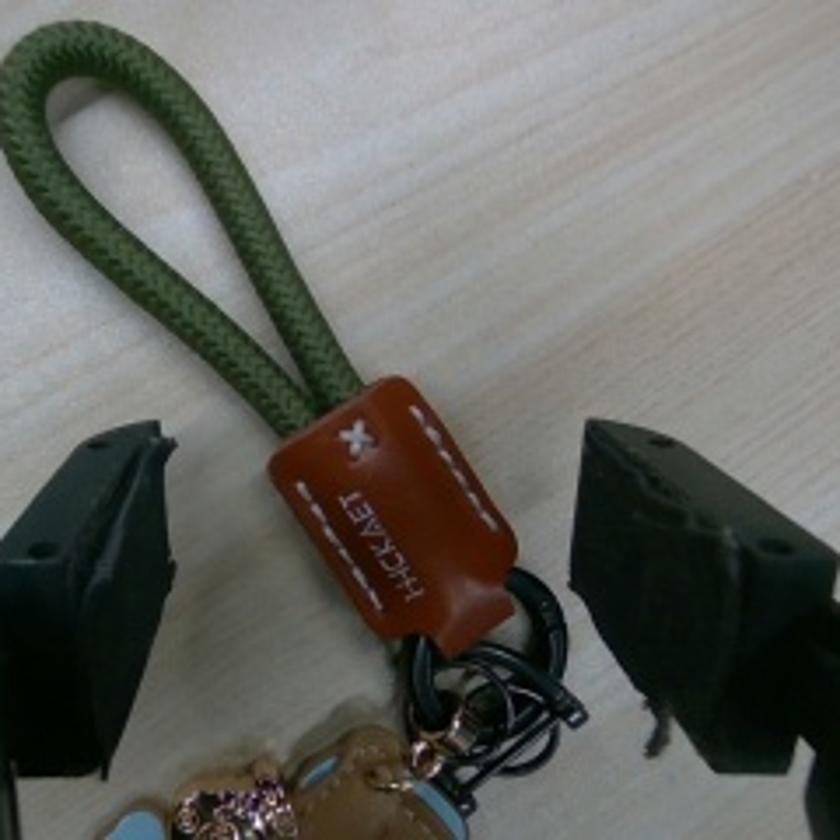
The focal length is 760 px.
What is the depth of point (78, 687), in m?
0.067
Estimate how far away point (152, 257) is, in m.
0.105
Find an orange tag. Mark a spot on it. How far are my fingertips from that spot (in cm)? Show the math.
Where the fingertips would meet: pixel (376, 470), depth ≈ 11.4 cm
Orange tag: pixel (369, 474), depth ≈ 10.3 cm
Ahead = object depth − fingertip depth = 10.3 − 11.4 = -1.1 cm
Right of the fingertips ≈ -0.2 cm
Down from the fingertips ≈ 0.0 cm
Distance = √(ahead² + right² + down²) = √((-1.1)² + (-0.2)² + 0.0²) = 1.1 cm
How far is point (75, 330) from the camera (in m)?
0.109
